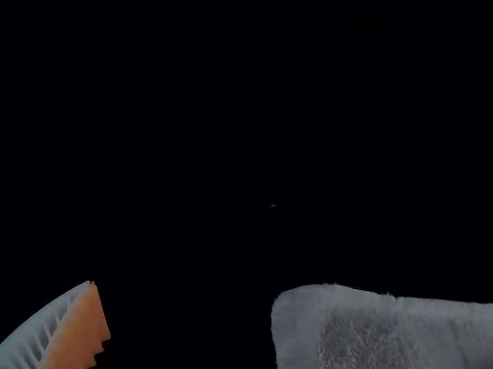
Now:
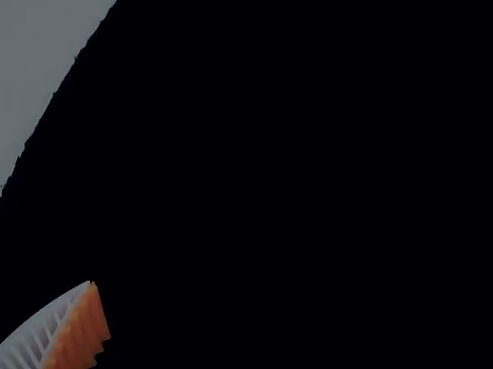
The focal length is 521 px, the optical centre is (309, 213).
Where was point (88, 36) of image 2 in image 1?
out of view
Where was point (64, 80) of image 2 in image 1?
out of view
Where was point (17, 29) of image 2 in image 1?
out of view
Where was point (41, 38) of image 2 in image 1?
out of view
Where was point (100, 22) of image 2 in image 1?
out of view
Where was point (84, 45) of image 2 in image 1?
out of view
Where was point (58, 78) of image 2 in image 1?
out of view
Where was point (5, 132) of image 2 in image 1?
out of view
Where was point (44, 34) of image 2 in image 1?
out of view
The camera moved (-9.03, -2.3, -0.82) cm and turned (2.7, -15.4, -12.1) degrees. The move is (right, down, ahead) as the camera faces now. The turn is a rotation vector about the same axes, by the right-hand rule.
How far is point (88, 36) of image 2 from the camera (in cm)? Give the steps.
In image 1: out of view, so can't triangulate
Depth ≈ 34.0 cm
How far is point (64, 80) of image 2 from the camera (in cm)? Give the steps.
In image 1: out of view, so can't triangulate
Depth ≈ 30.5 cm
